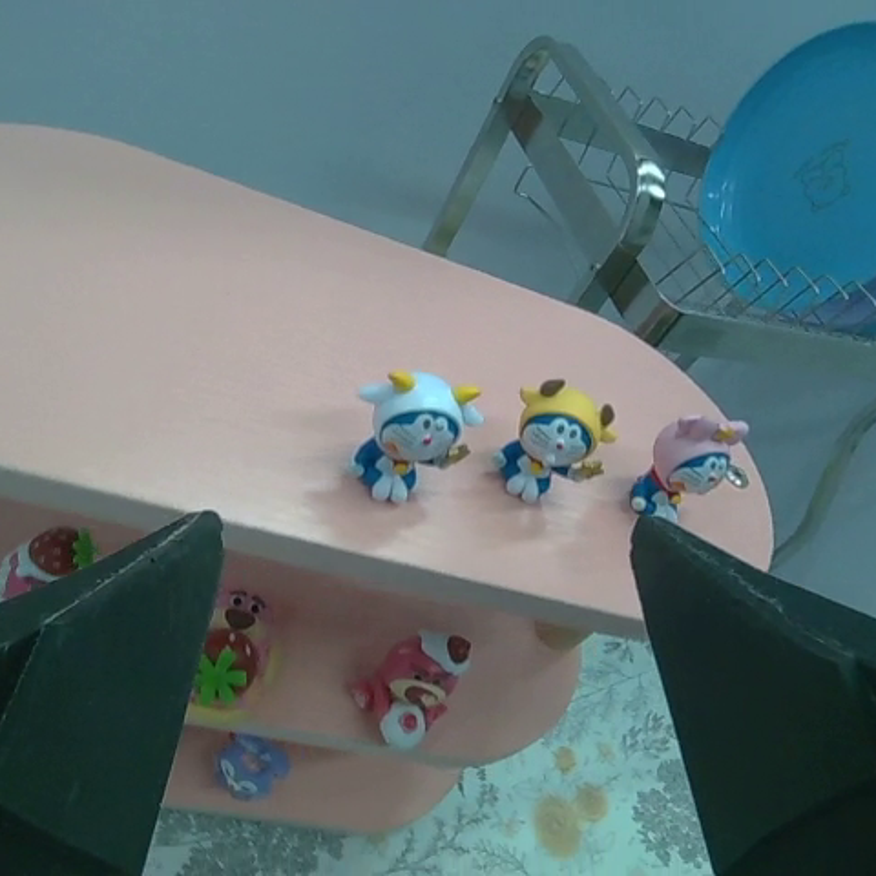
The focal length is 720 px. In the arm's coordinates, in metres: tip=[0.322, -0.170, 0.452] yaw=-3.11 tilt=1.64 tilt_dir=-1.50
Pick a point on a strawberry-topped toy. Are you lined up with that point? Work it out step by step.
Strawberry-topped toy: pixel (41, 557)
Spot straight below the gripper: (320, 677)
Error right in the image ~ -0.097 m
Error up in the image ~ 0.076 m
Image right, in the arm's axes = (cos(yaw), sin(yaw)) = (cos(-3.11), sin(-3.11)) = (-1.000, -0.032)
Image up, in the arm's axes = (-sin(yaw), cos(yaw)) = (0.032, -1.000)
Move = error right * image right + error up * image up = -0.097 * (-1.000, -0.032) + 0.076 * (0.032, -1.000) = (0.099, -0.073) m
New position = tip + move = (0.322, -0.170) + (0.099, -0.073) = (0.421, -0.243) m
Length of the move = sqrt(0.099**2 + (-0.073)**2) = 0.123 m
Lined up (within 0.02 m)? 0.123 >= 0.02, so no
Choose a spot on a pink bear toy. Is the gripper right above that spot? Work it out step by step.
Pink bear toy: pixel (234, 643)
Spot straight below the gripper: (320, 677)
Error right in the image ~ -0.012 m
Error up in the image ~ 0.062 m
Image right, in the arm's axes = (cos(yaw), sin(yaw)) = (cos(-3.11), sin(-3.11)) = (-1.000, -0.032)
Image up, in the arm's axes = (-sin(yaw), cos(yaw)) = (0.032, -1.000)
Move = error right * image right + error up * image up = -0.012 * (-1.000, -0.032) + 0.062 * (0.032, -1.000) = (0.014, -0.062) m
New position = tip + move = (0.322, -0.170) + (0.014, -0.062) = (0.336, -0.232) m
Length of the move = sqrt(0.014**2 + (-0.062)**2) = 0.064 m
Lined up (within 0.02 m)? 0.064 >= 0.02, so no
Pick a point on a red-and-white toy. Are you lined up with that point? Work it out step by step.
Red-and-white toy: pixel (411, 679)
Spot straight below the gripper: (320, 677)
Error right in the image ~ 0.073 m
Error up in the image ~ 0.066 m
Image right, in the arm's axes = (cos(yaw), sin(yaw)) = (cos(-3.11), sin(-3.11)) = (-1.000, -0.032)
Image up, in the arm's axes = (-sin(yaw), cos(yaw)) = (0.032, -1.000)
Move = error right * image right + error up * image up = 0.073 * (-1.000, -0.032) + 0.066 * (0.032, -1.000) = (-0.071, -0.068) m
New position = tip + move = (0.322, -0.170) + (-0.071, -0.068) = (0.251, -0.238) m
Length of the move = sqrt((-0.071)**2 + (-0.068)**2) = 0.098 m
Lined up (within 0.02 m)? 0.098 >= 0.02, so no
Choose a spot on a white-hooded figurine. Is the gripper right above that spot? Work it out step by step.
White-hooded figurine: pixel (415, 435)
Spot straight below the gripper: (320, 677)
Error right in the image ~ 0.011 m
Error up in the image ~ 0.067 m
Image right, in the arm's axes = (cos(yaw), sin(yaw)) = (cos(-3.11), sin(-3.11)) = (-1.000, -0.032)
Image up, in the arm's axes = (-sin(yaw), cos(yaw)) = (0.032, -1.000)
Move = error right * image right + error up * image up = 0.011 * (-1.000, -0.032) + 0.067 * (0.032, -1.000) = (-0.009, -0.067) m
New position = tip + move = (0.322, -0.170) + (-0.009, -0.067) = (0.313, -0.237) m
Length of the move = sqrt((-0.009)**2 + (-0.067)**2) = 0.068 m
Lined up (within 0.02 m)? 0.068 >= 0.02, so no
